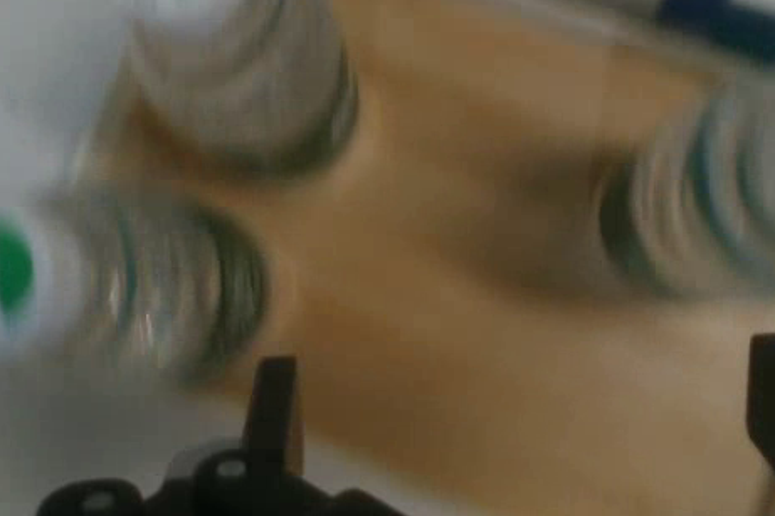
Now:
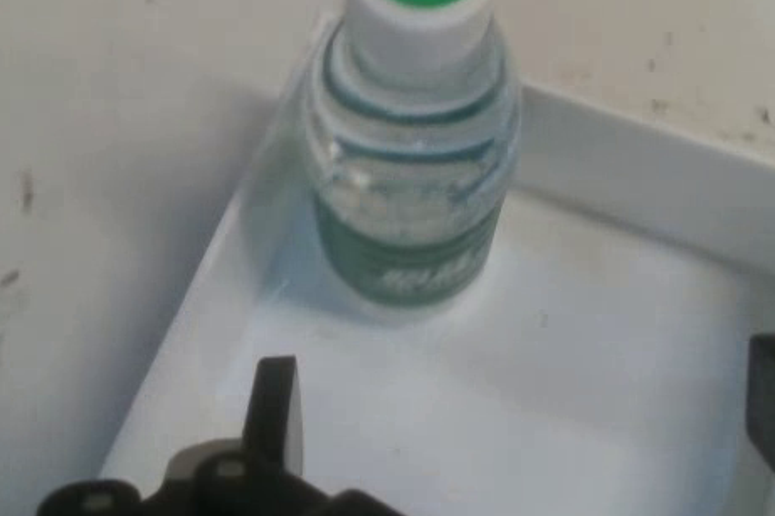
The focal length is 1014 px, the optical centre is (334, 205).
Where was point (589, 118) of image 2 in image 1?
out of view
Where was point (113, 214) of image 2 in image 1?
out of view
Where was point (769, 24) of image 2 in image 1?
out of view
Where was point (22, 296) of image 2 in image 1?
out of view
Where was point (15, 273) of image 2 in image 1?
out of view
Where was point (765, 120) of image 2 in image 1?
out of view
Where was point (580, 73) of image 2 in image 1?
out of view
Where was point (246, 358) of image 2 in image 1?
out of view
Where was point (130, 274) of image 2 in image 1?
out of view
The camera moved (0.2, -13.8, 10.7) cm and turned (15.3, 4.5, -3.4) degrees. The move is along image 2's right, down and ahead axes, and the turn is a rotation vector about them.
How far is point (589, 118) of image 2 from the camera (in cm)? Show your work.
Same point in image 1: out of view, so can't triangulate
Estimated depth ≈ 33.2 cm
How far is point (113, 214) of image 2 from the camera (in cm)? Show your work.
Same point in image 1: out of view, so can't triangulate
Estimated depth ≈ 39.6 cm
